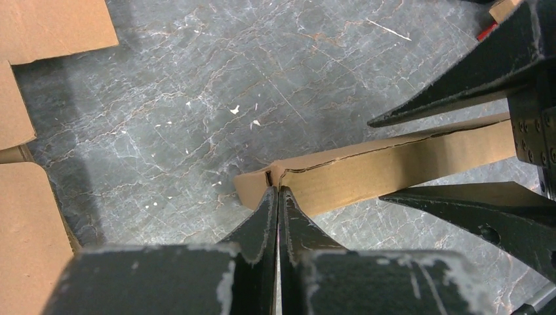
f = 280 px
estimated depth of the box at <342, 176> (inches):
7
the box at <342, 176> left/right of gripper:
right
